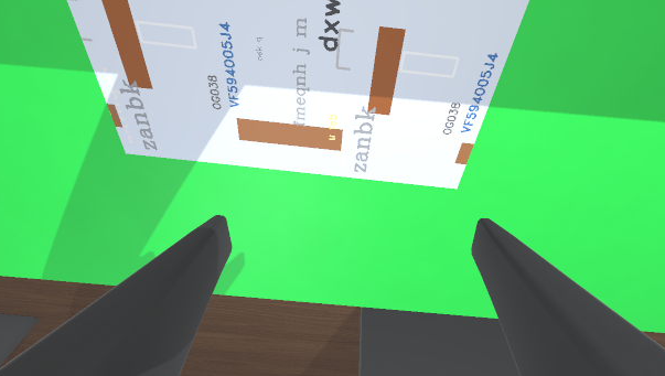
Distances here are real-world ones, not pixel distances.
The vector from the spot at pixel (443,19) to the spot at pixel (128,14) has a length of 0.210 meters.
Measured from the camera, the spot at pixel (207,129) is 0.276 meters away.
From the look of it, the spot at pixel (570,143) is 0.252 meters from the camera.
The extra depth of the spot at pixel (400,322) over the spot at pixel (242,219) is 1.091 meters.
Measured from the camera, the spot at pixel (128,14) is 0.226 meters away.
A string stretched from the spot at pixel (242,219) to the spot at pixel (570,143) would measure 0.303 meters.
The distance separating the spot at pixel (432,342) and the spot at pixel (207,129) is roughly 1.396 meters.
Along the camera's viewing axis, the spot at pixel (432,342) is 1.364 meters out.
